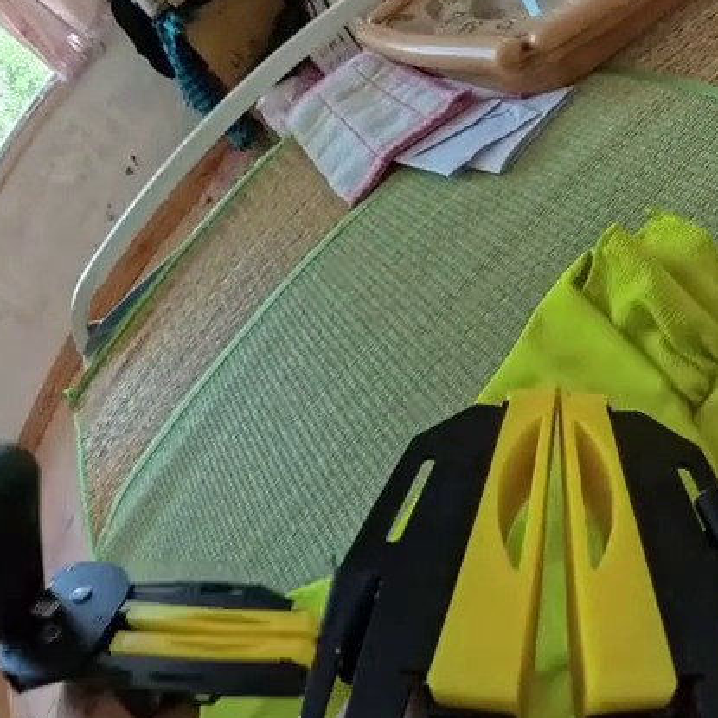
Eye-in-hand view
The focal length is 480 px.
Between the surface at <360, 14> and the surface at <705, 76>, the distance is 21in.
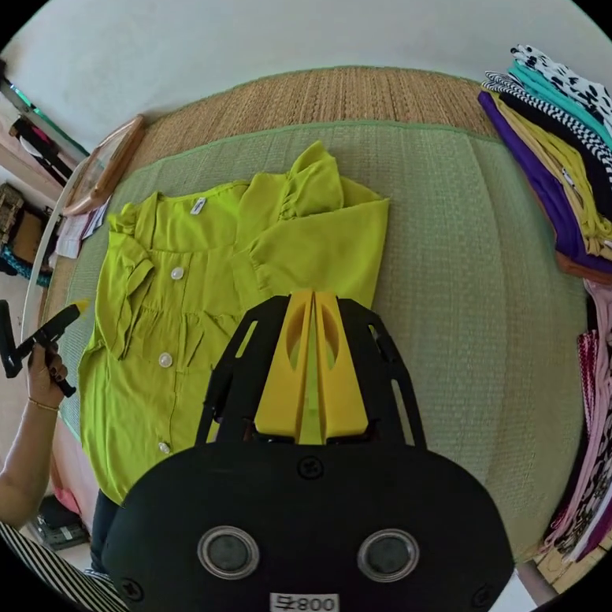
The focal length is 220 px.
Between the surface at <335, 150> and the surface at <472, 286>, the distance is 11in.
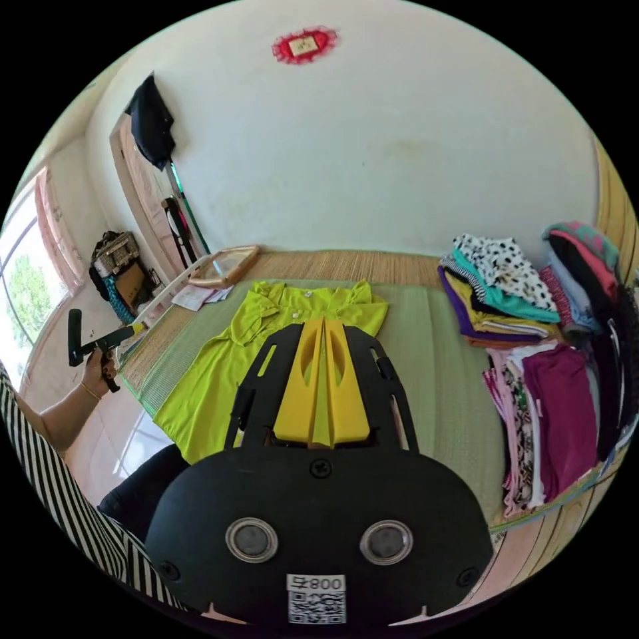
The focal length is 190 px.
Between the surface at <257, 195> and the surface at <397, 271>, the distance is 33in.
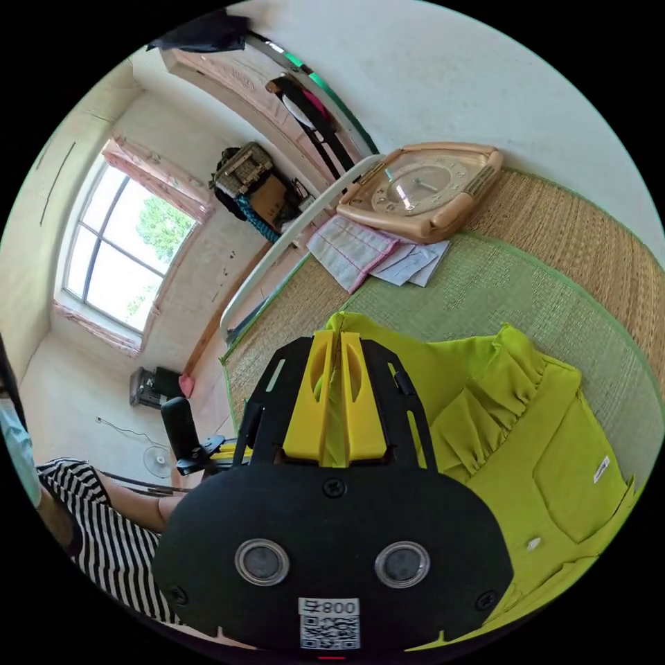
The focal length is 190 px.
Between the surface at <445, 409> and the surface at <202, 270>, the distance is 123in.
